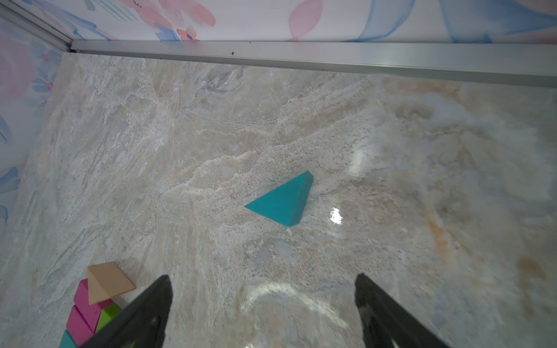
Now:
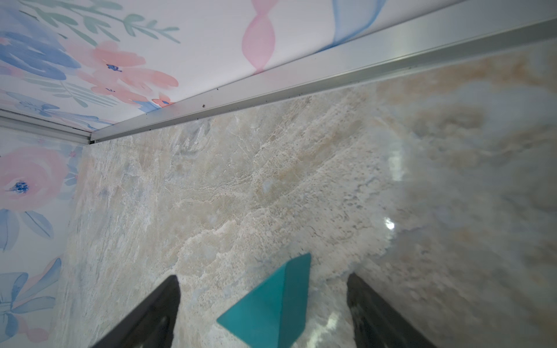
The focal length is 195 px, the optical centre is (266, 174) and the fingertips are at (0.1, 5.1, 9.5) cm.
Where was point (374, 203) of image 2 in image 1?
[362, 151]
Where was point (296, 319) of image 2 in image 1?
[298, 214]
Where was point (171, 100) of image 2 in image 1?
[196, 37]
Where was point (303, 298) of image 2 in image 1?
[303, 203]
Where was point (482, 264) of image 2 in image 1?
[409, 188]
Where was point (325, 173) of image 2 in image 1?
[335, 128]
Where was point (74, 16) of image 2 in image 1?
out of view
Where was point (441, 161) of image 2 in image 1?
[405, 133]
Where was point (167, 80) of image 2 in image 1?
[205, 17]
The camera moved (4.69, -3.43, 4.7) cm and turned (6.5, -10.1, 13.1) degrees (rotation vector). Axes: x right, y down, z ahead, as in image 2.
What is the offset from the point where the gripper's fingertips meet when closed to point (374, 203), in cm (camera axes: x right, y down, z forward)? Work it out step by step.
Match in image 1: (362, 151)
Lens distortion: small
Without the rotation = (362, 151) rotated by (-6.5, 10.1, -13.1) degrees = (401, 145)
Parallax in y = 145 - 203 = -58 px
Pixels from centre = 145 - 174 = -29 px
Depth = (focal length * move down - pixels from centre * move ahead) / parallax = (195 * (-3.43) - (-29) * 4.7) / (-58) = (-668.85 - (-136.3)) / (-58) = -532.55 / (-58) = 9.2 cm
Right of the camera = (x - centre x) * depth / focal length = (374 - 266) * 9.2 / 195 = 5.1 cm
Down from the camera = (y - centre y) * depth / focal length = (203 - 174) * 9.2 / 195 = 1.4 cm
From the fingertips = (right, down, depth) - fingertips = (5.1, 1.4, 9.2) - (0.1, 5.1, 9.5) = (5.0, -3.7, -0.3) cm
Between the fingers? no
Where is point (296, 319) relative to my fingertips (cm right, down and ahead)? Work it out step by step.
Match in image 1: (298, 214)
Lens distortion: small
Without the rotation = (298, 214) rotated by (-6.5, 10.1, -13.1) degrees = (348, 227)
Parallax in y = 227 - 319 = -92 px
Pixels from centre = 227 - 174 = 53 px
Depth = (focal length * move down - pixels from centre * move ahead) / parallax = (195 * (-3.43) - 53 * 4.7) / (-92) = (-668.85 - 249.1) / (-92) = -917.95 / (-92) = 10.0 cm
Right of the camera: about 1.6 cm
Down from the camera: about 6.9 cm
From the fingertips = (right, down, depth) - fingertips = (1.6, 6.9, 10.0) - (0.1, 5.1, 9.5) = (1.5, 1.8, 0.5) cm
Between the fingers? no
